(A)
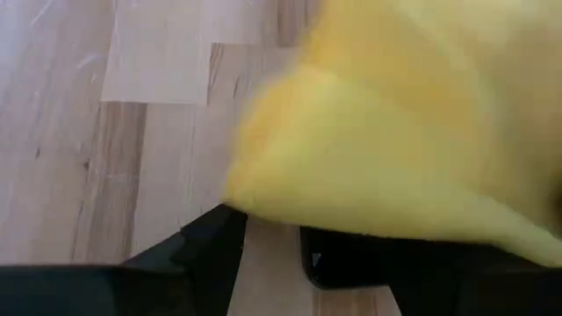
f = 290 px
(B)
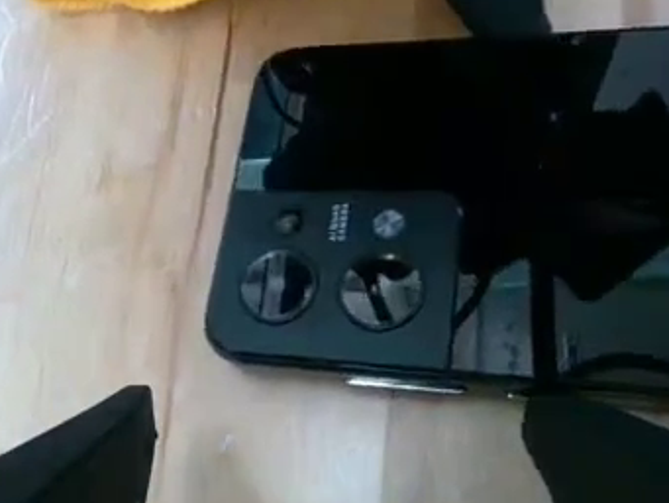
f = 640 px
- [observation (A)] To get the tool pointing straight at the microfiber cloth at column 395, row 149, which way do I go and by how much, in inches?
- Right: 0.9 inches and up: 1.2 inches
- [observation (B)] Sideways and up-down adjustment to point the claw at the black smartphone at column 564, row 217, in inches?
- Right: 1.5 inches and up: 1.3 inches
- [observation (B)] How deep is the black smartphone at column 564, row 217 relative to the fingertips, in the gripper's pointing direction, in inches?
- 0.7 inches
